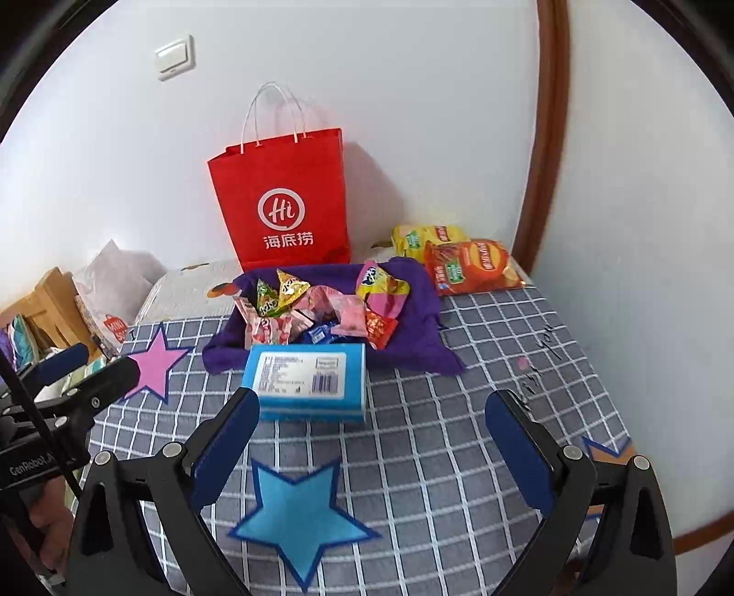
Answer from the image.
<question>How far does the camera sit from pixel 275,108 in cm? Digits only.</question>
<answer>41.8</answer>
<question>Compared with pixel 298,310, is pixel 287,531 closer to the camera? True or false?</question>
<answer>True.</answer>
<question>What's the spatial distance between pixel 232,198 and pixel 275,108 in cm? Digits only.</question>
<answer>20.3</answer>
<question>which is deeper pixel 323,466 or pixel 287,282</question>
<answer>pixel 287,282</answer>
